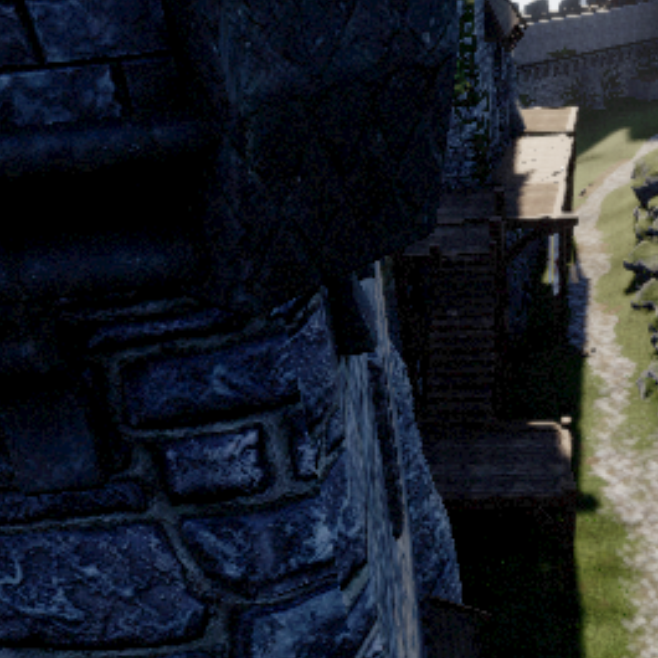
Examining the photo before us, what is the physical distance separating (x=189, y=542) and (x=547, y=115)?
129ft

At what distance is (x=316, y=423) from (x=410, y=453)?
1056cm

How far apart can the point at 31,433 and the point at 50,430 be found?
0.08 meters

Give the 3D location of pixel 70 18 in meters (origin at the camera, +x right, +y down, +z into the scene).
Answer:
(-0.62, -0.73, 2.30)

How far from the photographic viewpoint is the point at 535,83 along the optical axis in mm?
65434

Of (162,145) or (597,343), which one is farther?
(597,343)

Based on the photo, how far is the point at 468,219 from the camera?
26969 mm

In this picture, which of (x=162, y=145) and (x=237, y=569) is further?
(x=237, y=569)

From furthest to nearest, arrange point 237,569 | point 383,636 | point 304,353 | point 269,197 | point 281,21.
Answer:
point 383,636 → point 237,569 → point 304,353 → point 269,197 → point 281,21

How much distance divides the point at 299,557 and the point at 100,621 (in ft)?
3.31

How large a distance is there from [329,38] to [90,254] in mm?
950

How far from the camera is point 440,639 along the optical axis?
12.4 m

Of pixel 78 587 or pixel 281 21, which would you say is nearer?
pixel 281 21

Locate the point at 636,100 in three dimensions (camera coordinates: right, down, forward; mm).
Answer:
(26126, -18724, 68762)

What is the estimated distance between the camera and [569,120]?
37.9 meters

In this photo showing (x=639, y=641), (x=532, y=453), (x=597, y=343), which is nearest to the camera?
(x=639, y=641)

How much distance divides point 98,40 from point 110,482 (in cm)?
181

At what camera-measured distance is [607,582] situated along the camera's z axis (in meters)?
19.0

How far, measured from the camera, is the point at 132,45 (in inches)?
91.2

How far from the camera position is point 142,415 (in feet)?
10.9

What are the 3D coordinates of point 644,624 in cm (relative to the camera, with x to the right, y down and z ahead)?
(770, 717, 1764)

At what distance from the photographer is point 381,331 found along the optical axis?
10.4 metres

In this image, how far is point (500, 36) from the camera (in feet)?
98.1
